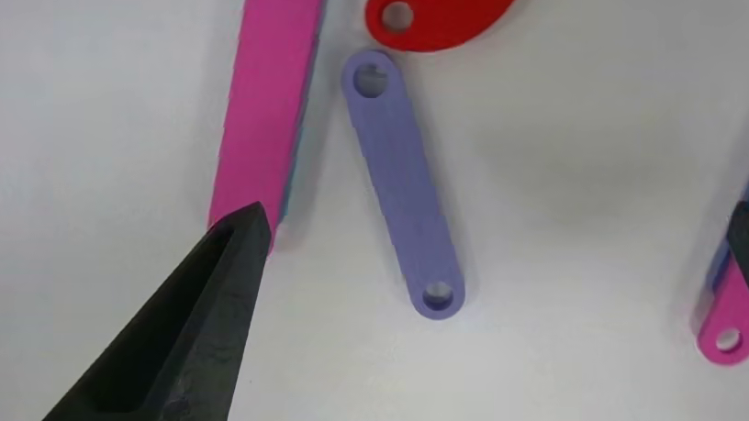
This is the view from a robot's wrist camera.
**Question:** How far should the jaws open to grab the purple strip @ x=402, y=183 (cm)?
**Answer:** 1.9 cm.

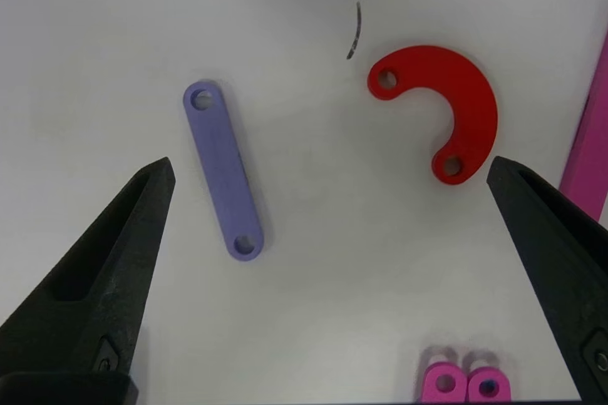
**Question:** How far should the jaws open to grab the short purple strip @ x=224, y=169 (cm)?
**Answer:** 2.0 cm.

